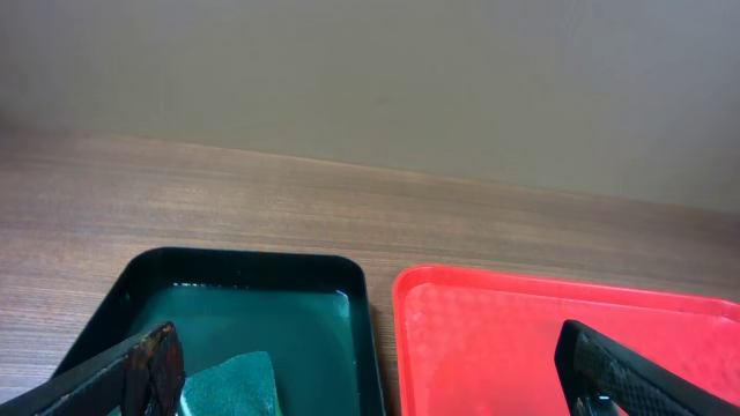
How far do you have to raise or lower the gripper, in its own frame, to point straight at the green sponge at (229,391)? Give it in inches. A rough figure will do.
It's 5 in down in the gripper's frame.
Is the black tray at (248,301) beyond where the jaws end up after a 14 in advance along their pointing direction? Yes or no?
No.
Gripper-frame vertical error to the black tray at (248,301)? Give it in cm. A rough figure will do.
Move 14 cm down.
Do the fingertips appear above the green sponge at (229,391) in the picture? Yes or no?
Yes.
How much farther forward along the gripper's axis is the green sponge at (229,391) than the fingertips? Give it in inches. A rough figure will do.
3 in or so.
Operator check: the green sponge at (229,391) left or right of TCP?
It's left for the green sponge at (229,391).
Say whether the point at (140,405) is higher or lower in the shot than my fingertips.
In the shot, the point at (140,405) appears lower than the fingertips.
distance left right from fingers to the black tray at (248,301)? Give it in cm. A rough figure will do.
About 11 cm left.
